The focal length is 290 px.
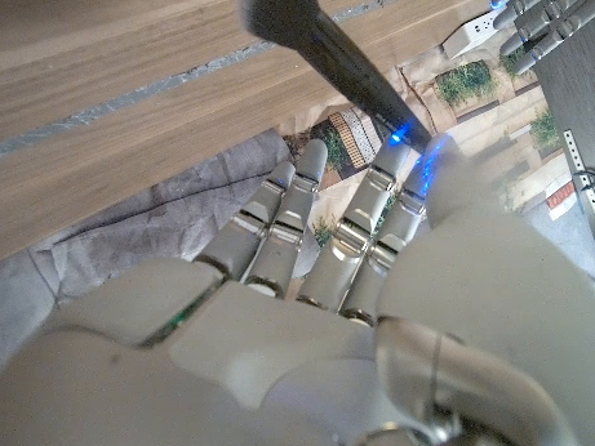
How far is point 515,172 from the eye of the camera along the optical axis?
742 mm

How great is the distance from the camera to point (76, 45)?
0.670 feet

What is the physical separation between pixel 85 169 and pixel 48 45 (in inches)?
7.26

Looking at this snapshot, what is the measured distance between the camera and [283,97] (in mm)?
471

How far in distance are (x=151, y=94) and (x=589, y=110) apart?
2.22 meters

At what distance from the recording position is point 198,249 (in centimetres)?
53.3

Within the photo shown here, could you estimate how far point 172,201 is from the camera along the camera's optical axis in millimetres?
529

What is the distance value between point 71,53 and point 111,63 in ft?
0.09

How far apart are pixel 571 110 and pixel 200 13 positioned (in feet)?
7.25

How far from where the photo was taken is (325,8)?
0.31 meters

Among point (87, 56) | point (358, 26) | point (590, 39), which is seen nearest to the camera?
point (87, 56)

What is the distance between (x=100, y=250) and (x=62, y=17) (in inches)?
15.26

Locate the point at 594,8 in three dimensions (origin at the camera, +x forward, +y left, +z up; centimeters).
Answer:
(26.8, -30.6, 20.5)

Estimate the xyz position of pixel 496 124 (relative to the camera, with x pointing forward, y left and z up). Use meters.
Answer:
(0.741, -0.549, 0.252)

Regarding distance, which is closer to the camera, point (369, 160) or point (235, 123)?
point (235, 123)

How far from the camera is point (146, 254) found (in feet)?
1.66

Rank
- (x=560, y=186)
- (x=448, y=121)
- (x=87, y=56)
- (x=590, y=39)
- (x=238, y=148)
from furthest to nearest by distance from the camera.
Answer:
(x=590, y=39) → (x=560, y=186) → (x=448, y=121) → (x=238, y=148) → (x=87, y=56)

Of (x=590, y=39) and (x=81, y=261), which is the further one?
(x=590, y=39)

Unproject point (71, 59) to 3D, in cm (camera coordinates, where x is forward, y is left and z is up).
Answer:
(21.2, 14.6, 9.9)

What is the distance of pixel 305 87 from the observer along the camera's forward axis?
480mm

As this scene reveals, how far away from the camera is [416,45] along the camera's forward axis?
609 mm

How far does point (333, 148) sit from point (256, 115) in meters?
0.18

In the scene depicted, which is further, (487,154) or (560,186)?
(560,186)
